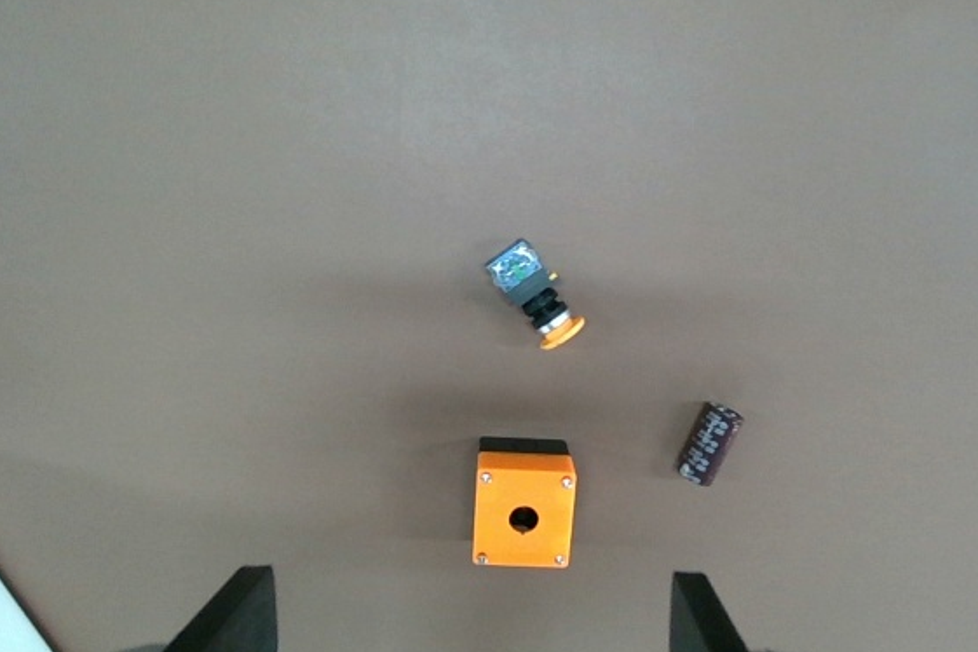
If the robot picked up the dark cylinder, which horizontal direction would it need to carry it to reach the orange-capped button?
left
At a 37 millimeters opening, is the orange box at (523, 501) too wide for the gripper fingers? Write 1 for yes and 0 for no.
1
Moving the dark cylinder horizontally to reach the orange box at (523, 501): right or left?
left
If the robot picked up the dark cylinder and carried it over to the orange-capped button, would it move up or down in the image?
up
